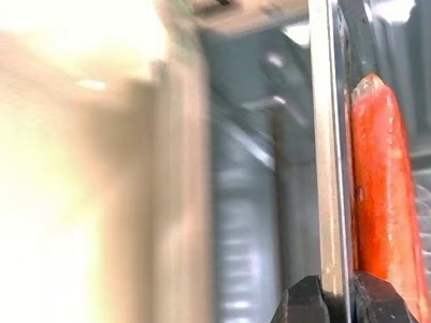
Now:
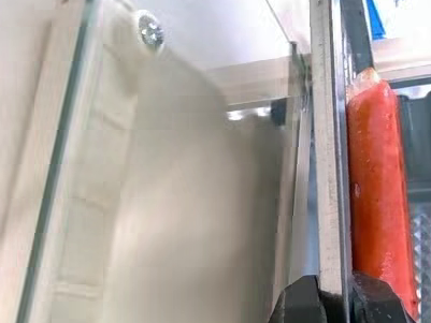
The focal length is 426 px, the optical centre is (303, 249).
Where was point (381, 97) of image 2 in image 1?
moved
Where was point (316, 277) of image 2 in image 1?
on the gripper
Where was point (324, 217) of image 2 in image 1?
moved
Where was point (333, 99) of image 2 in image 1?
moved
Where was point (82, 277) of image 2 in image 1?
out of view
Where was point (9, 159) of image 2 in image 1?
out of view
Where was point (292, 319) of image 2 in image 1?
on the gripper
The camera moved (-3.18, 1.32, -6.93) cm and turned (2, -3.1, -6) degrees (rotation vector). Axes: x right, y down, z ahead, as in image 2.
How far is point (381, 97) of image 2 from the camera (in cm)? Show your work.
Same point in image 1: it moved, so can't triangulate
Depth ≈ 11.3 cm
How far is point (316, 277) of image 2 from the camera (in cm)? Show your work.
Same point in image 1: it moves with the camera, so can't triangulate
Depth ≈ 8.8 cm
